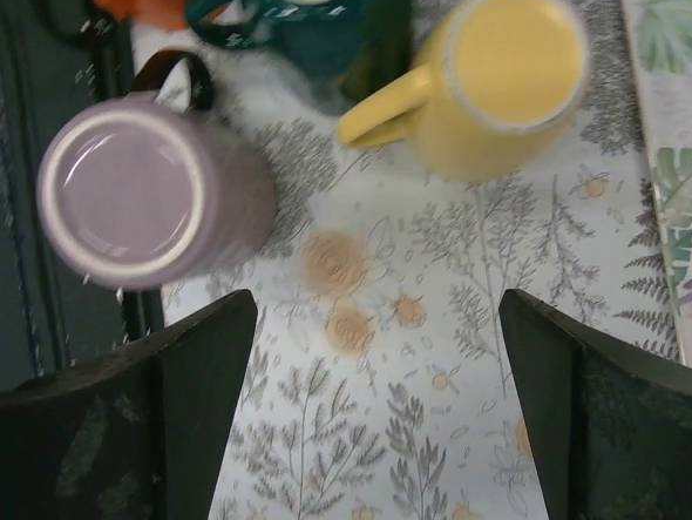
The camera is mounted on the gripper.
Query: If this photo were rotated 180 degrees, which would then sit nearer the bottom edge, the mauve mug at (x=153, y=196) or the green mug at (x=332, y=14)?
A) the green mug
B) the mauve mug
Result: A) the green mug
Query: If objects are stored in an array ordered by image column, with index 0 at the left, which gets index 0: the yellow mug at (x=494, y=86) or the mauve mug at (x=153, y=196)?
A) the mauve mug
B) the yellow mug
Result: A) the mauve mug
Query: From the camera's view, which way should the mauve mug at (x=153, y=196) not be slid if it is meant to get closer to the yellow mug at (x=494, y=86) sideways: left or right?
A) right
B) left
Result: B) left
